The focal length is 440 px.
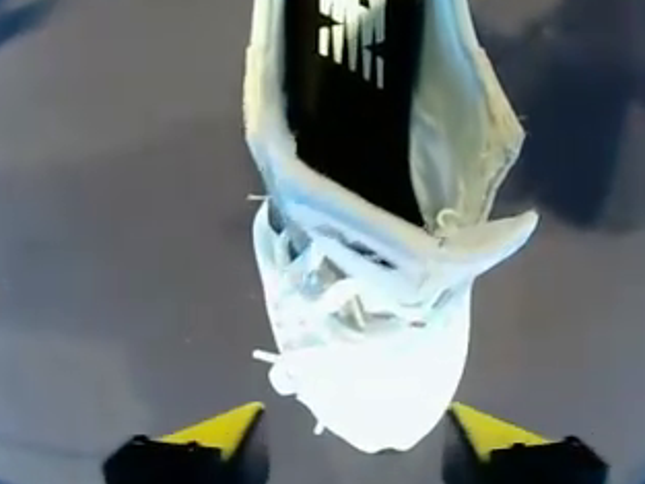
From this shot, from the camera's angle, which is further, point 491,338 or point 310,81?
point 491,338

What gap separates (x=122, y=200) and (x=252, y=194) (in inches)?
3.28

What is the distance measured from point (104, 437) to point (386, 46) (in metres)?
0.341

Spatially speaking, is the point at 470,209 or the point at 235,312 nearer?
the point at 470,209

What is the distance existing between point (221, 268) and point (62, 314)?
0.133m

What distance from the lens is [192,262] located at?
0.826ft

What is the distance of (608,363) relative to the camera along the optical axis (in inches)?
10.05

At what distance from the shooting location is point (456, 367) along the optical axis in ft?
0.632

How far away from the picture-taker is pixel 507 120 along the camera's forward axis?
0.386ft

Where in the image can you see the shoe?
[357, 299]

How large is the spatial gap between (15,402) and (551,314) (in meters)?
0.436

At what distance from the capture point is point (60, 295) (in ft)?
0.868

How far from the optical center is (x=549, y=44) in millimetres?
206

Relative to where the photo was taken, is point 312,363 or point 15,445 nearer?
point 312,363

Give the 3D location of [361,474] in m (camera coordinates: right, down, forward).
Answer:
(0.026, 0.172, 0.287)

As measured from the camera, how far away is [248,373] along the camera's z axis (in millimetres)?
269

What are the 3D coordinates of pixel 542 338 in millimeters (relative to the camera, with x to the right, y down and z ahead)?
(143, 63, 252)

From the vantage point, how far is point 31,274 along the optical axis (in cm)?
26.2
